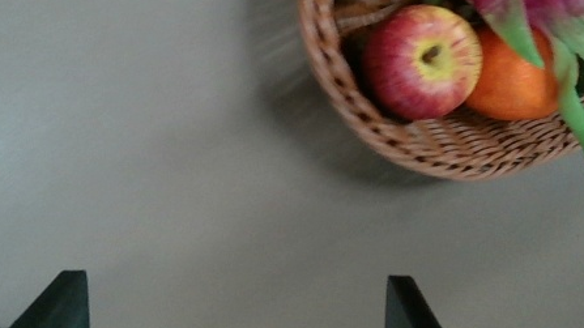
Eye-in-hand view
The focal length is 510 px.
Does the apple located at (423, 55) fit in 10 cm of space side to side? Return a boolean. true
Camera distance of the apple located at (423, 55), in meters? 0.304 m
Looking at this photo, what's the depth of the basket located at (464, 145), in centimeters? 32.7 cm
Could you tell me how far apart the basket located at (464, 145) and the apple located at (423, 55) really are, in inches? 2.7 in
